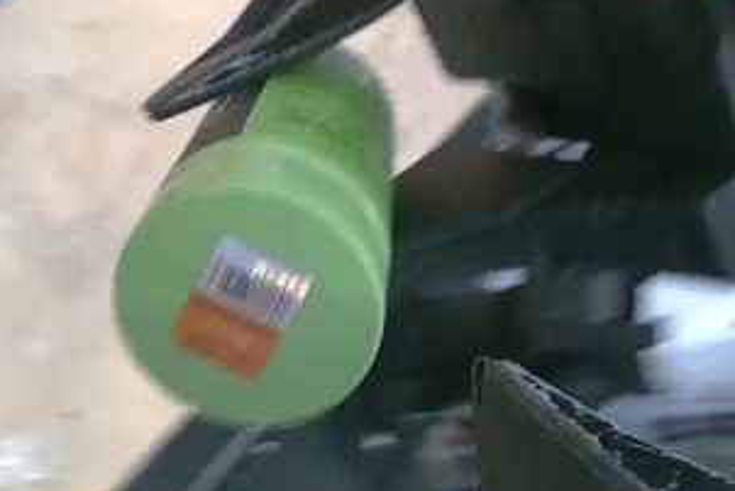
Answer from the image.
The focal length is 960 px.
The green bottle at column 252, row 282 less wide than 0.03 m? No
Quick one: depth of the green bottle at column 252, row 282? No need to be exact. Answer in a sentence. In this image, the depth of the green bottle at column 252, row 282 is roughly 17 cm.
